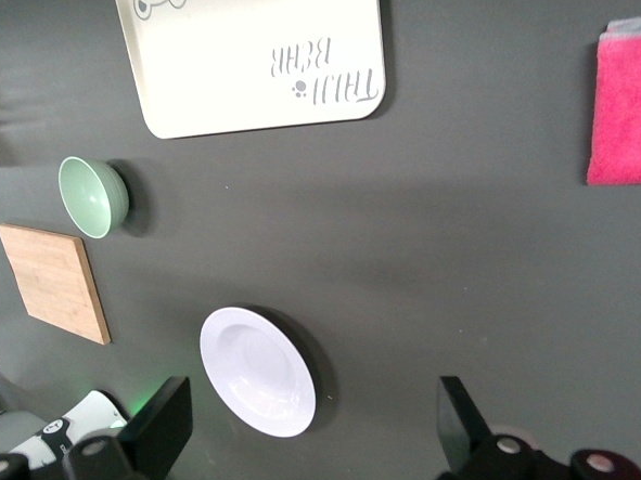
Input: Next, the distance between pixel (471, 222) and the plate at (257, 372). [cm] Just the number.
Output: 41.6
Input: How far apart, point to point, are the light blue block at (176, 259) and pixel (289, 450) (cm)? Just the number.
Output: Not in view.
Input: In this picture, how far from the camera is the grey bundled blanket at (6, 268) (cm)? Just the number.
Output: Grey bundled blanket not visible.
